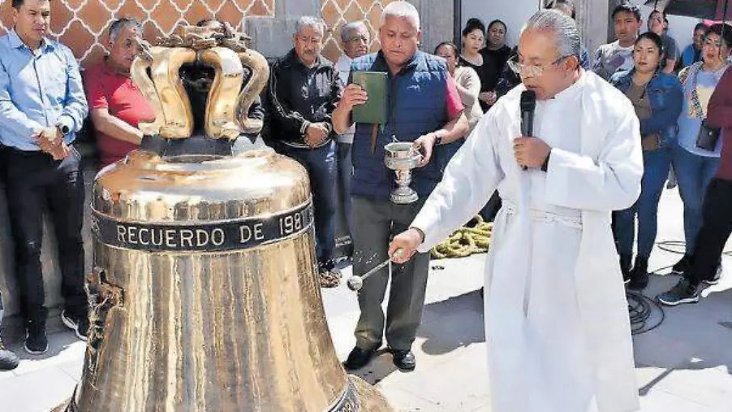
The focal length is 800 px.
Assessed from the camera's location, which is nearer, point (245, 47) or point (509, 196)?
point (245, 47)

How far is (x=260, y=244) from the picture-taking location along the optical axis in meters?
1.45

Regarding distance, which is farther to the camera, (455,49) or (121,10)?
(455,49)

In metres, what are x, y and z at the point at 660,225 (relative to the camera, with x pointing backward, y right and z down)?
(-8.61, 3.17, 0.21)

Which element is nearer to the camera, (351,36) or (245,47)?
(245,47)

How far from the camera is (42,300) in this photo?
5.10 m

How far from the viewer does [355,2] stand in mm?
7239

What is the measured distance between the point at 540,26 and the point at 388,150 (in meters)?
0.78

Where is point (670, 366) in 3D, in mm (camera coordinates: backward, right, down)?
(-4758, 1812, 951)

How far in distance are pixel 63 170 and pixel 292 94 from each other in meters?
1.86

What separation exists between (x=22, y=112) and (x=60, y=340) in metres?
1.49

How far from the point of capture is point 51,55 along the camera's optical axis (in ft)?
16.6

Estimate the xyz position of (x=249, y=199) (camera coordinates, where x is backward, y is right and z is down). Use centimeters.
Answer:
(-140, -20, -1)

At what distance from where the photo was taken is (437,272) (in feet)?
22.0

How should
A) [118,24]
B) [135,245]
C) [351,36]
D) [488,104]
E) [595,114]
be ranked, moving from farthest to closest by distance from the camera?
[488,104], [351,36], [118,24], [595,114], [135,245]

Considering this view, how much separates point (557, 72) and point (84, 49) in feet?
12.9

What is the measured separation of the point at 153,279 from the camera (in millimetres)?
1469

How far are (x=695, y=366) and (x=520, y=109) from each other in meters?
2.68

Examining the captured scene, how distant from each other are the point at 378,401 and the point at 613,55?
20.2ft

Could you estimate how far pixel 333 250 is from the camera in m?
6.59

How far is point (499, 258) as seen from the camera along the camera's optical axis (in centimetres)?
302

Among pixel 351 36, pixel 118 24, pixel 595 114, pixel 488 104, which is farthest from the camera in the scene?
pixel 488 104

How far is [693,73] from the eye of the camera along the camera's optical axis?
6466mm
